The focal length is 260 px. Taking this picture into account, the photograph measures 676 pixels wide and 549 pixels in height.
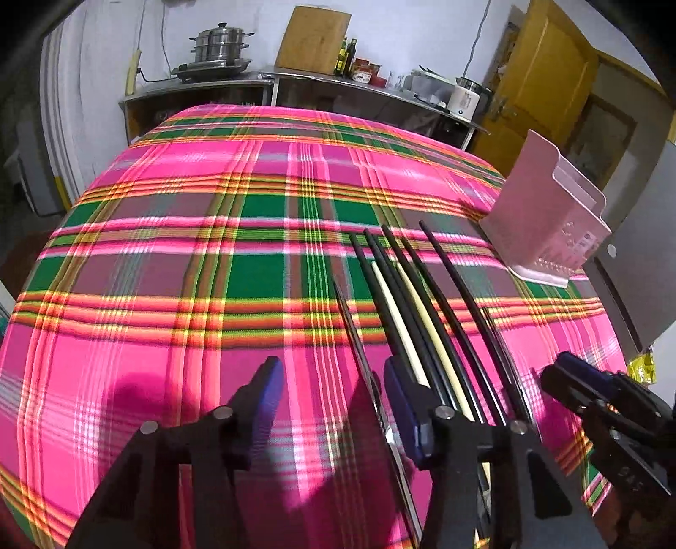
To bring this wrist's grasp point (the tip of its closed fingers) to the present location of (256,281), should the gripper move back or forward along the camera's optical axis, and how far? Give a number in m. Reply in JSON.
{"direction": "forward", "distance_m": 0.024}

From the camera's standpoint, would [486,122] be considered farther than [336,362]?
Yes

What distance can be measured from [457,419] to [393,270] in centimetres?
12.7

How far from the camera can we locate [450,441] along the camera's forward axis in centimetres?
6.2

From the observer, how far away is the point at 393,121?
128.2 cm

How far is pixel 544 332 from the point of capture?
0.18 m

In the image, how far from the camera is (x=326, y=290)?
0.532ft

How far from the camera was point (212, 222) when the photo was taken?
176 mm

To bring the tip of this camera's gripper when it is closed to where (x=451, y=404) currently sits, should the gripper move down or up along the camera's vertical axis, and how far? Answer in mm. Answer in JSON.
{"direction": "down", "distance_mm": 28}

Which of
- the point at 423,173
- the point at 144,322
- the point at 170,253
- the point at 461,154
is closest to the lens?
the point at 144,322

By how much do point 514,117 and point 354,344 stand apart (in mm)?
1739

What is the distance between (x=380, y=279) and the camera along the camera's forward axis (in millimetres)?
175

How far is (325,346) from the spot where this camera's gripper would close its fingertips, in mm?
12

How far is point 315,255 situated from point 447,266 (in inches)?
4.33

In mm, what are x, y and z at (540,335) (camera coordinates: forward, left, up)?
(182, -189, -36)

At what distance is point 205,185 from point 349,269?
157 mm

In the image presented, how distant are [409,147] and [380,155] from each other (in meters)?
0.11

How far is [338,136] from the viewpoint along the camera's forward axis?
0.34 metres

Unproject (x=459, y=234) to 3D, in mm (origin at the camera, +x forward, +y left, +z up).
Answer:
(240, -127, 62)

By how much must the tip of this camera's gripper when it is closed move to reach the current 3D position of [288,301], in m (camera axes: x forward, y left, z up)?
(0.021, 0.027, 0.031)

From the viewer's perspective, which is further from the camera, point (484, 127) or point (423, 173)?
point (484, 127)

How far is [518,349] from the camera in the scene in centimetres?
16.6

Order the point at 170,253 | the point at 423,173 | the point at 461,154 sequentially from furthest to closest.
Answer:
1. the point at 461,154
2. the point at 423,173
3. the point at 170,253

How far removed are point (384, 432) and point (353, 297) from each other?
0.08m

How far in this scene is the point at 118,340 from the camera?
109mm

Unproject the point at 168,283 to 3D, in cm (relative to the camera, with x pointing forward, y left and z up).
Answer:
(13.8, 10.4, 0.7)

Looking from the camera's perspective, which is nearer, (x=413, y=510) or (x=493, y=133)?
(x=413, y=510)
